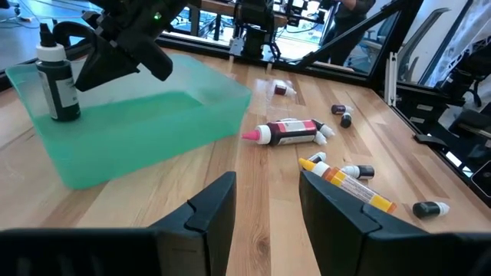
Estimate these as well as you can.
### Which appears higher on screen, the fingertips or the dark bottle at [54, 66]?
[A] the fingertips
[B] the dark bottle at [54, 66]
[B]

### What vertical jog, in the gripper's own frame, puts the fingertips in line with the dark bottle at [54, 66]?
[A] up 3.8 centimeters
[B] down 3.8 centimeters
[A]

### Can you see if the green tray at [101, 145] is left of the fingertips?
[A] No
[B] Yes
[B]

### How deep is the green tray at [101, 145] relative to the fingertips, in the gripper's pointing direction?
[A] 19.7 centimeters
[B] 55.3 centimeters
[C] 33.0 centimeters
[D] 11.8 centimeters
[D]

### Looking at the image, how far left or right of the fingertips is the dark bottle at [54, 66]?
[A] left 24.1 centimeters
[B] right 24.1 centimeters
[A]

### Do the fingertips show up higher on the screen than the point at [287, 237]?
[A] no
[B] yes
[B]

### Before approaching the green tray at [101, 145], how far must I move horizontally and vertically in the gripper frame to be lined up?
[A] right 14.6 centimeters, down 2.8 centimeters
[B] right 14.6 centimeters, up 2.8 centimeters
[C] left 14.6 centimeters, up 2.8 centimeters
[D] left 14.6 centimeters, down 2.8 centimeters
[D]

